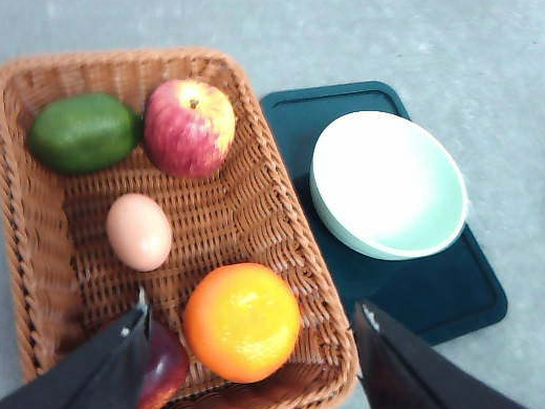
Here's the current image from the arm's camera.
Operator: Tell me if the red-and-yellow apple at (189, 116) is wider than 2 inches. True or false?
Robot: True
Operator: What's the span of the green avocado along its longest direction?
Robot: 3.3 inches end to end.
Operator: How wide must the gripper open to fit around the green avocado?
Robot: Close to 2.2 inches.
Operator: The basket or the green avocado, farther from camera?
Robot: That would be the basket.
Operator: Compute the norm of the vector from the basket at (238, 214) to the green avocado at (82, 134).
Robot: Close to 5.3 inches.
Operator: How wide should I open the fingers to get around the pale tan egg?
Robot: It's about 1.7 inches across.
